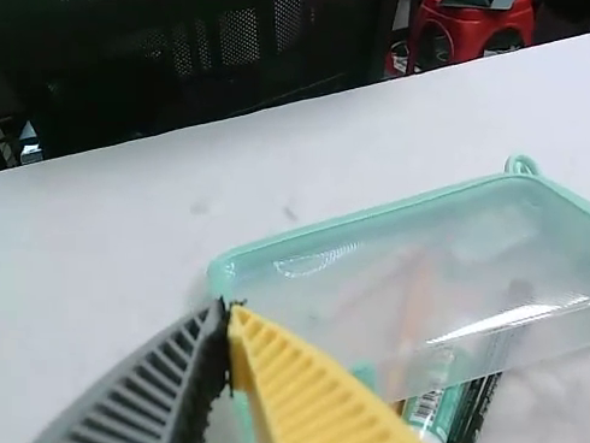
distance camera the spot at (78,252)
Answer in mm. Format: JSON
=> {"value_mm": 359}
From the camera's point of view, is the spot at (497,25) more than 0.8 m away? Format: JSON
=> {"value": true}
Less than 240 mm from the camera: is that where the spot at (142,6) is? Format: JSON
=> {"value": false}
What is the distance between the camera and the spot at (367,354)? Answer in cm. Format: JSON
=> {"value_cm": 27.8}
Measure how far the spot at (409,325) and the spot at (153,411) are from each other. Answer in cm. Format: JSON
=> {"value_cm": 21.5}
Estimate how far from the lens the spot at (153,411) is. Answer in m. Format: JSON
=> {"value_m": 0.095}
